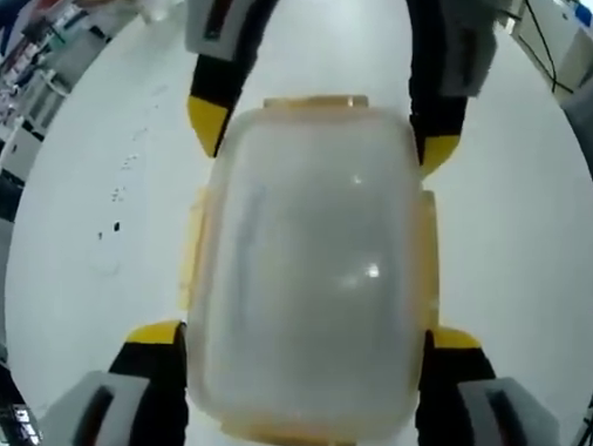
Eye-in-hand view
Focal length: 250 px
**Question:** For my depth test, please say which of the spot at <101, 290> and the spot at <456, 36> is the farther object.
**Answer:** The spot at <101, 290>

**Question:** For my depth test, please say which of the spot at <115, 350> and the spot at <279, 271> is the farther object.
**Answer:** The spot at <115, 350>

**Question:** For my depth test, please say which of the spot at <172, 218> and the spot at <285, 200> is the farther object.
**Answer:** The spot at <172, 218>

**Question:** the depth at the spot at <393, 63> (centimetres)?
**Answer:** 22.4 cm

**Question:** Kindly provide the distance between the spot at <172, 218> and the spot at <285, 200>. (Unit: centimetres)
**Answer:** 11.7 cm

